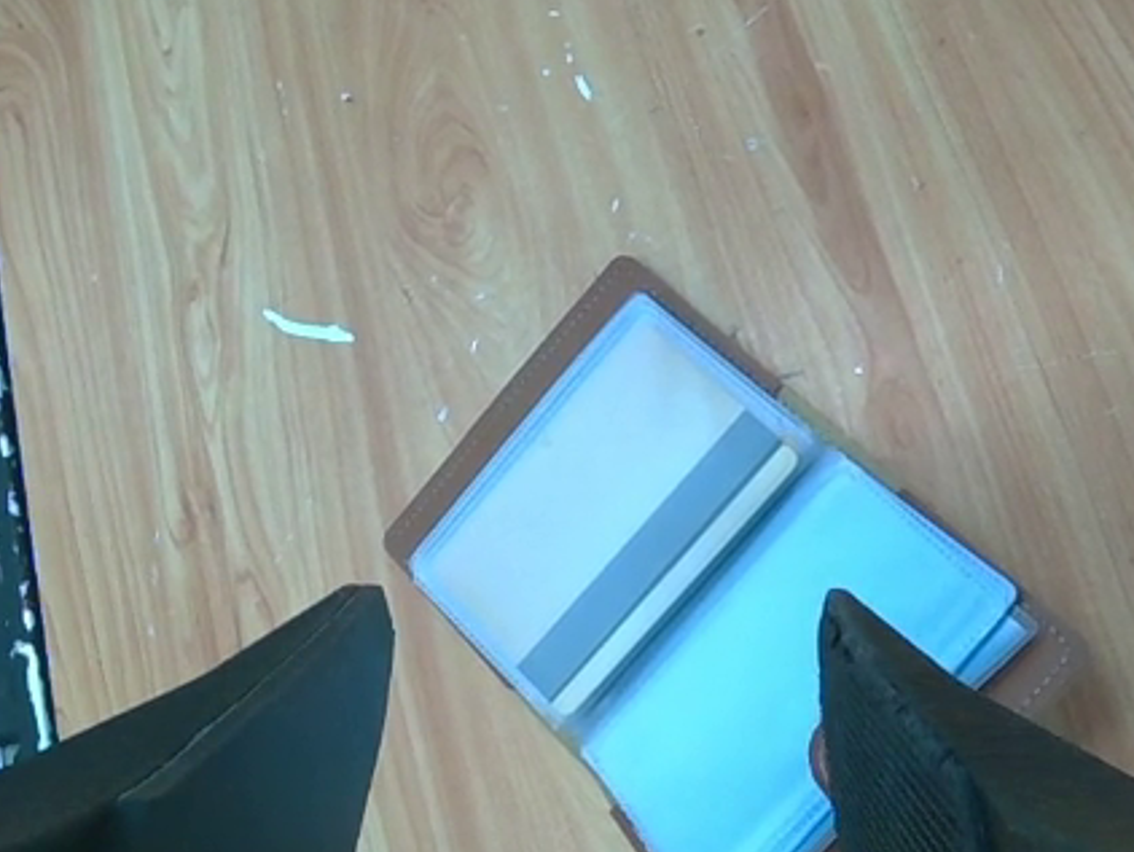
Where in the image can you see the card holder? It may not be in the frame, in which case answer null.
[718, 611]
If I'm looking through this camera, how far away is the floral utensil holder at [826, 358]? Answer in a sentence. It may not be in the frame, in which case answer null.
null
